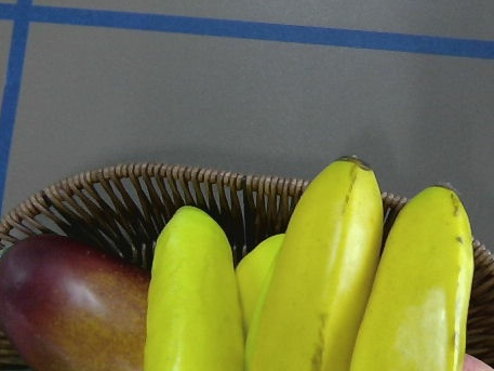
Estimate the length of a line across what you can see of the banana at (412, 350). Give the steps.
Real span: about 3.7 cm
Edge pixels: (356, 344), (463, 357)
Span in pixels = sqrt((463 - 356)^2 + (357 - 344)^2) = 108 px
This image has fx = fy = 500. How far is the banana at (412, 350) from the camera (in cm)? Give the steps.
Depth = focal length * real span / span in pixels = 500 * 3.7 / 108 = 17.1 cm
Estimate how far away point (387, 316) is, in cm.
17.4
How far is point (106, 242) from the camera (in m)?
0.279
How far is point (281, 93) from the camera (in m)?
0.289
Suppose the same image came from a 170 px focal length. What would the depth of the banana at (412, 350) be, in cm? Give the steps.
Depth = focal length * real span / span in pixels = 170 * 3.7 / 108 = 5.8 cm
